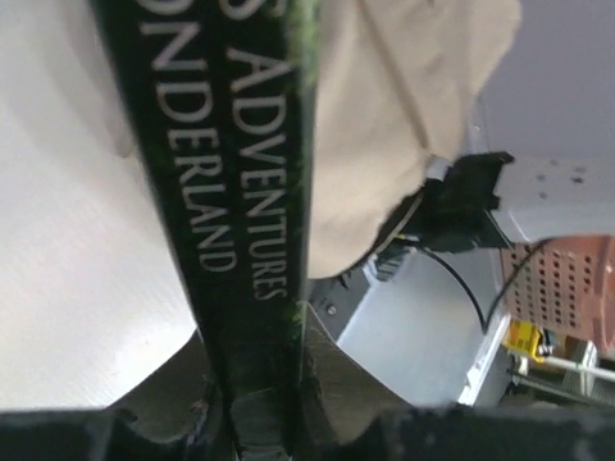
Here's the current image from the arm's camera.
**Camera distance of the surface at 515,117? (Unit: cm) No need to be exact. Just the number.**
83

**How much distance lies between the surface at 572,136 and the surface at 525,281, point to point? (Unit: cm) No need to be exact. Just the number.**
29

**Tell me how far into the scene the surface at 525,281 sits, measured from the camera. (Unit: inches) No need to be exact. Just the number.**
39

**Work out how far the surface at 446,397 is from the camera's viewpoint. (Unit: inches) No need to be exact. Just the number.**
35

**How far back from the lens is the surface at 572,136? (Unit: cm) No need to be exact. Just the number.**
80

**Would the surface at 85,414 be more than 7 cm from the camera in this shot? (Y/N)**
N.

